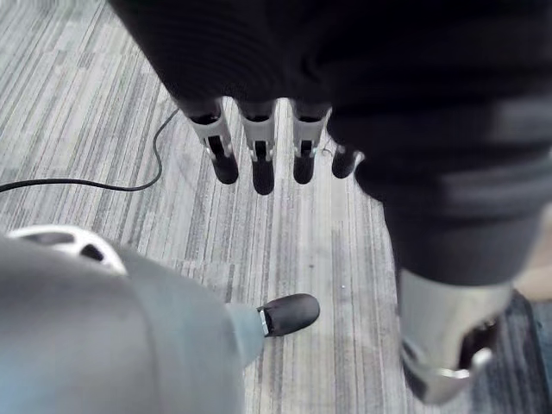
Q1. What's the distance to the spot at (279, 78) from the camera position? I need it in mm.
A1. I'd estimate 71 mm.

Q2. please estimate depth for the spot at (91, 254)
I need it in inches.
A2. That's 5.2 in.

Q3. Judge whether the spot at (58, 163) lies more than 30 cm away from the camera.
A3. Yes

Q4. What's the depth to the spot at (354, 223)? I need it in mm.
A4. Approximately 613 mm.

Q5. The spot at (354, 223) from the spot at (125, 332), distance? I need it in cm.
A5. It's about 55.8 cm.

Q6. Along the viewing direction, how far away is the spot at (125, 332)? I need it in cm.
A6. Estimated at 10.6 cm.

